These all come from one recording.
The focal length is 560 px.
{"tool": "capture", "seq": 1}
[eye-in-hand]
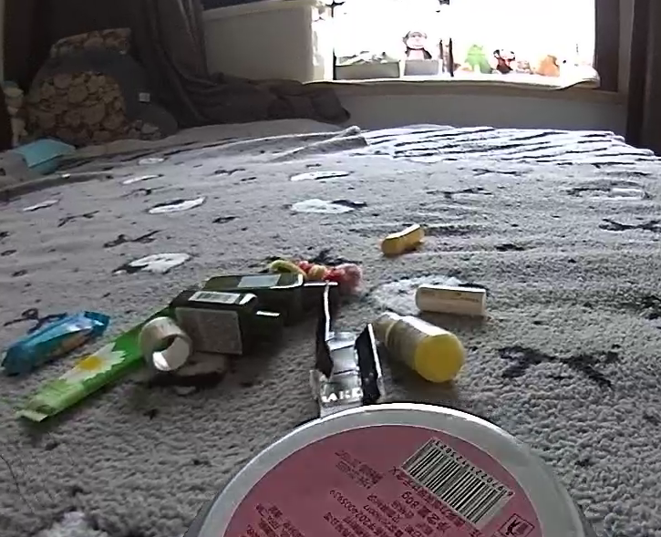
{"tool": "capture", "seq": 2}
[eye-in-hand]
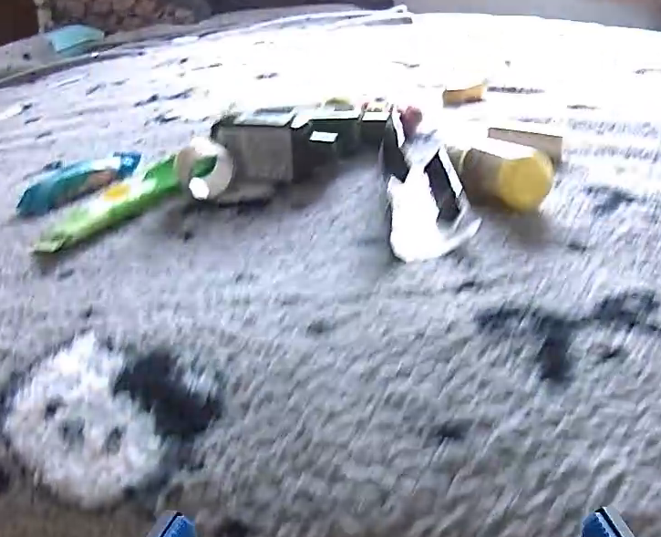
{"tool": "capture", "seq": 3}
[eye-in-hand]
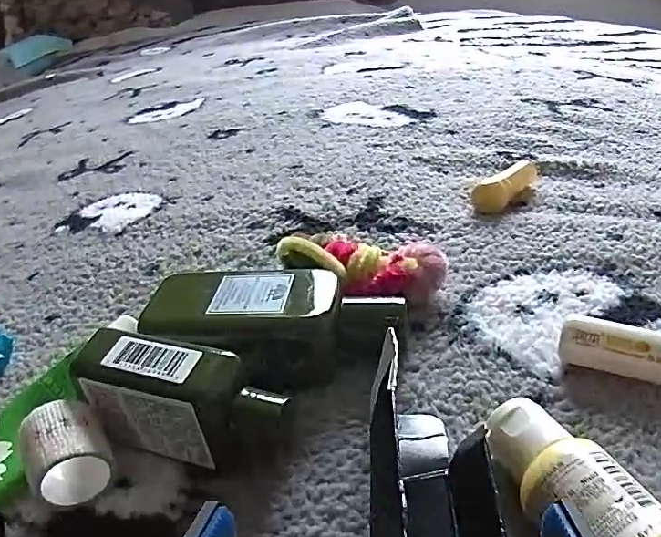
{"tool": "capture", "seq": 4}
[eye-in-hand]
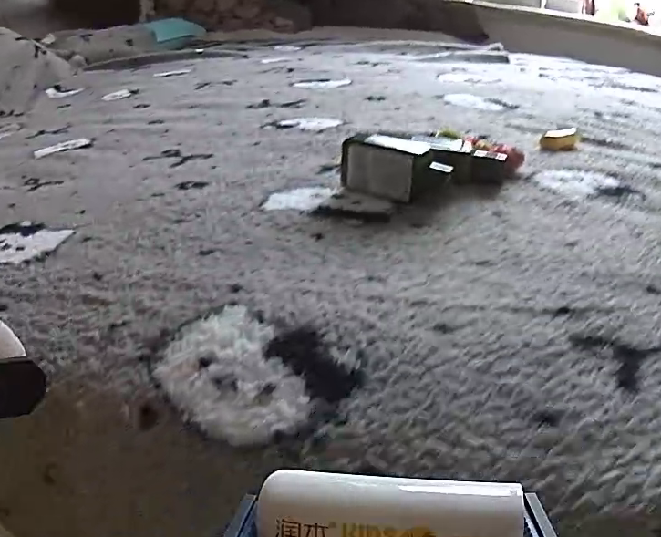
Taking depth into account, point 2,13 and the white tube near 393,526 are 1.76 meters apart.
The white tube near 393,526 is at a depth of 0.10 meters.
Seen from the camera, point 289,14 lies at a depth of 1.75 meters.
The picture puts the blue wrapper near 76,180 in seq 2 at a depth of 0.38 meters.
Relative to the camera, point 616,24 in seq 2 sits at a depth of 1.49 meters.
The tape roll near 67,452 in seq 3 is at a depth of 0.16 meters.
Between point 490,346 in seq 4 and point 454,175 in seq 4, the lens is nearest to point 490,346 in seq 4.
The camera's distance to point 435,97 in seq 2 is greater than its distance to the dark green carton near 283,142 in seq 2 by 0.17 meters.
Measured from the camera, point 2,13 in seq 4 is 1.31 meters away.
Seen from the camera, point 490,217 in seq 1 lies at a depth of 0.65 meters.
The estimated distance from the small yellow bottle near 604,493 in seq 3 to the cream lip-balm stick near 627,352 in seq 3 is 0.08 meters.
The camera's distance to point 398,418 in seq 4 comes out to 0.21 meters.
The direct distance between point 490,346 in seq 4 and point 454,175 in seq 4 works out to 0.22 meters.
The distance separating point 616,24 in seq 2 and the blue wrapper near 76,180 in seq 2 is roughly 1.69 meters.
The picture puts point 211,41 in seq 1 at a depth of 1.82 meters.
